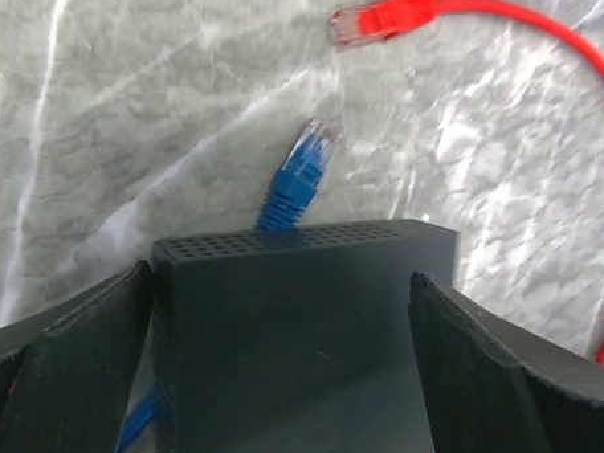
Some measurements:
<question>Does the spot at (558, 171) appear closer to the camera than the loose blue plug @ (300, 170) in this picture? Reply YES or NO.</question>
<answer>NO.</answer>
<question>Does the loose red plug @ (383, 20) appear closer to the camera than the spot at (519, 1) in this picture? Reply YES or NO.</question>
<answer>YES.</answer>
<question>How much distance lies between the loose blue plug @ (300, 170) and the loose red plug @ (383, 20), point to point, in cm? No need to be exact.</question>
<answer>Looks like 7 cm.</answer>
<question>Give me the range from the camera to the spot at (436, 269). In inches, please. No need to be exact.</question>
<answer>The depth is 7 in.</answer>
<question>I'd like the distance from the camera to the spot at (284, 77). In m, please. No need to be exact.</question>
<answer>Estimated at 0.17 m.</answer>
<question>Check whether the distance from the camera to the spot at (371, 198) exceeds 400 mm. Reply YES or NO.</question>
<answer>NO.</answer>
